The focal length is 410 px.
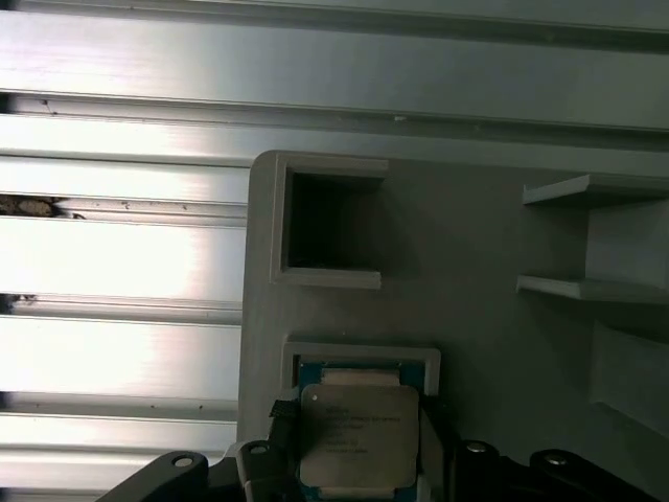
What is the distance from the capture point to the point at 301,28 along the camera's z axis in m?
0.162

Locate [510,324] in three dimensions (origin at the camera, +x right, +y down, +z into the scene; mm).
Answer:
(70, 27, 163)

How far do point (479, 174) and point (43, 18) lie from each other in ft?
0.588

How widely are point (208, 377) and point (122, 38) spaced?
0.452 feet

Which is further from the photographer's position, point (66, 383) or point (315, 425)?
point (66, 383)

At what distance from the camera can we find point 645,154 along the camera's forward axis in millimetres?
168

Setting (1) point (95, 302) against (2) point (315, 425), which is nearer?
(2) point (315, 425)

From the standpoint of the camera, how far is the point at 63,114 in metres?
0.162

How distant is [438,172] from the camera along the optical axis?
160 millimetres

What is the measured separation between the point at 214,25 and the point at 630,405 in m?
0.211

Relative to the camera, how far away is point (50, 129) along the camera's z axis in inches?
6.35

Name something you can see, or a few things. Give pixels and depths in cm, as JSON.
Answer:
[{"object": "cpu", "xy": [359, 434], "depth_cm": 14.6}, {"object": "grey fixture tray", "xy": [481, 241], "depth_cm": 16.1}]

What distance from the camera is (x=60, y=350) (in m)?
0.165

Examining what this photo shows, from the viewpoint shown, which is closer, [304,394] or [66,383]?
[304,394]

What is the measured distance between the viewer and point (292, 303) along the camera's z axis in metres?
0.160

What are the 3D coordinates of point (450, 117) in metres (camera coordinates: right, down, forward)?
(0.046, -0.055, 0.165)

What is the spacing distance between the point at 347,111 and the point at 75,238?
0.391 ft

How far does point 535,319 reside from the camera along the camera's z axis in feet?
0.536
